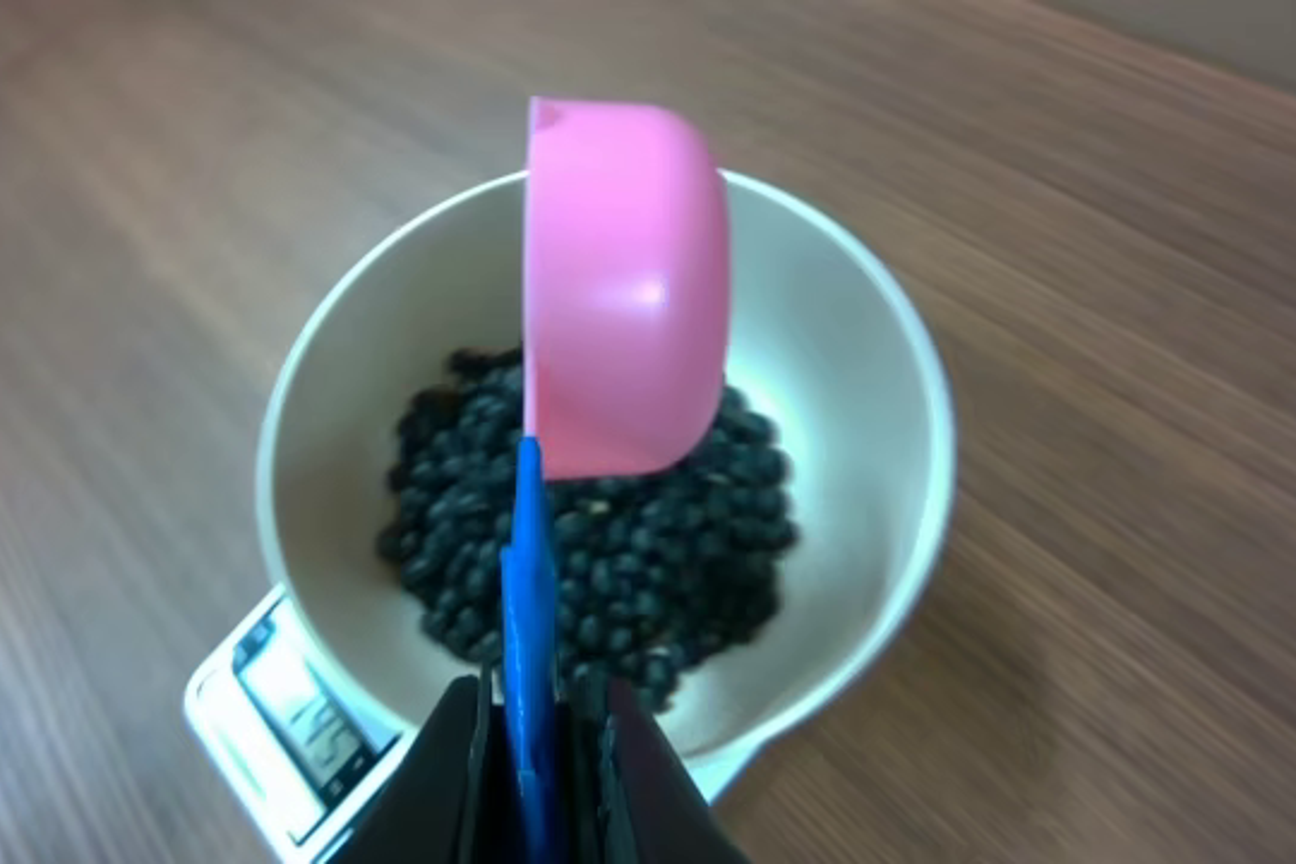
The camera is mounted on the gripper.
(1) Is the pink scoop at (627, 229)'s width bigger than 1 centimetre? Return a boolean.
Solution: True
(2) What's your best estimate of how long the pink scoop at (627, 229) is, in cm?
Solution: 6.9 centimetres
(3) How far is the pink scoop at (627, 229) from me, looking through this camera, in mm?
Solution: 129 millimetres
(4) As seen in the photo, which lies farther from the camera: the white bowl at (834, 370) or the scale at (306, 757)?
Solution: The scale
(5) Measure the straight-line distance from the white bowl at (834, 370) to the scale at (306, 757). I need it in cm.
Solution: 20.3 centimetres
